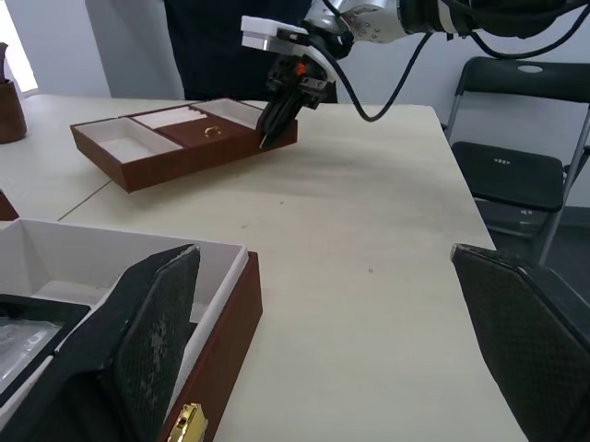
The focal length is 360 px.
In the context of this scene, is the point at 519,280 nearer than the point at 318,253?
Yes

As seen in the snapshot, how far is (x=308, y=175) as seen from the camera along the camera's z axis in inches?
16.27

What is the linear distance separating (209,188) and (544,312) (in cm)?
35.9

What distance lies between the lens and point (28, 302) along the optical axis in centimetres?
22.1

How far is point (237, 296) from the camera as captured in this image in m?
0.188

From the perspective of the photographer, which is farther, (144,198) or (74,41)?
(74,41)

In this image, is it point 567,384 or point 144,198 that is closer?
point 567,384

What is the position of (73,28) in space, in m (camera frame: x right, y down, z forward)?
(-0.514, -0.448, 0.835)

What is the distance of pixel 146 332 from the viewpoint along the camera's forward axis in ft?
0.212

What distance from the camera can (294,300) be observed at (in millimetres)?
247

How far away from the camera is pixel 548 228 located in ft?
4.113

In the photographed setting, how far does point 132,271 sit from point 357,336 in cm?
17.3

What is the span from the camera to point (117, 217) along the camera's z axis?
13.66 inches

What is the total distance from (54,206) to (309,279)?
0.280 meters

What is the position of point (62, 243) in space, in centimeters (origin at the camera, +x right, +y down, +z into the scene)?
(-15.0, 1.5, 23.3)

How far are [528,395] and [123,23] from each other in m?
1.078

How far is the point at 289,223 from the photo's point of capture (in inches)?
13.04
